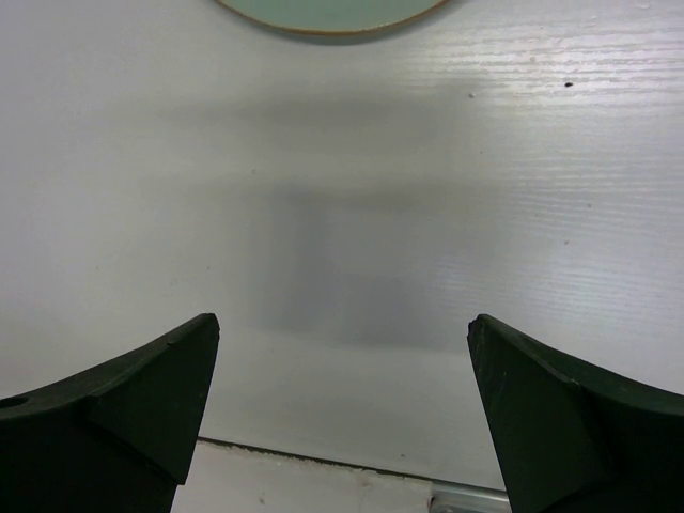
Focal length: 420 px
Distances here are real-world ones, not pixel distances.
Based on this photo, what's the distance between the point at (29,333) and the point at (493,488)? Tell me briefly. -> Best guess: 0.349 m.
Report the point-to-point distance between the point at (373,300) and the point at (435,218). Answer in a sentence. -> I get 0.058 m.
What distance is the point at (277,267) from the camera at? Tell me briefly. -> Close to 0.245 m.
